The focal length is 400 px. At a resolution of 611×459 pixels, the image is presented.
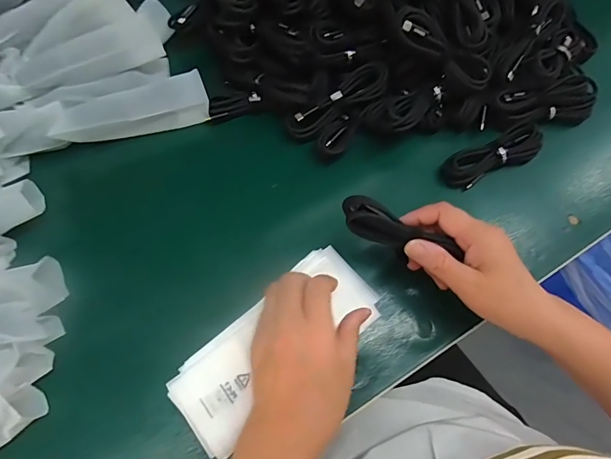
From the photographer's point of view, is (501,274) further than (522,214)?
No

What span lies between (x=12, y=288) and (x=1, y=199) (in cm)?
9.3

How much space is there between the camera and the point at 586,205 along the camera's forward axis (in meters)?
0.408

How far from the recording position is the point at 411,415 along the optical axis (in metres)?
0.383

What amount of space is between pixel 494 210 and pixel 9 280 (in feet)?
1.471

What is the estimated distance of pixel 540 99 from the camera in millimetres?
418

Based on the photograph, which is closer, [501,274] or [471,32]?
[501,274]

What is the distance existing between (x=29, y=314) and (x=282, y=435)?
0.237 metres

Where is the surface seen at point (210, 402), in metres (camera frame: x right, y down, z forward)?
(-0.078, 0.142, 0.326)

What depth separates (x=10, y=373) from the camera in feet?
1.000

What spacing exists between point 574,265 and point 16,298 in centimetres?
106.7

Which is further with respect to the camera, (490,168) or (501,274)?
(490,168)

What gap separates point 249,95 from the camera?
43.3cm

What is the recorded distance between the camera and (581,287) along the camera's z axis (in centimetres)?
94.3

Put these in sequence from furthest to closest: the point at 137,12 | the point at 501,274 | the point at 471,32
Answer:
the point at 137,12
the point at 471,32
the point at 501,274

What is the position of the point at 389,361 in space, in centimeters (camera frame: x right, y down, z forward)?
(7.4, 11.5, 34.8)

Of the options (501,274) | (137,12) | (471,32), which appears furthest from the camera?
(137,12)

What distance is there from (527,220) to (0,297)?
486 mm

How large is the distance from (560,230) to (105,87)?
0.494m

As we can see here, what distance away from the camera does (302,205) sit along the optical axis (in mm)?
468

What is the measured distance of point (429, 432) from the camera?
13.43 inches

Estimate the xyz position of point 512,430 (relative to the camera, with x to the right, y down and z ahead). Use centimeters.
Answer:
(19.3, 18.8, 37.2)

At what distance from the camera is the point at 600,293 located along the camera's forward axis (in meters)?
0.920
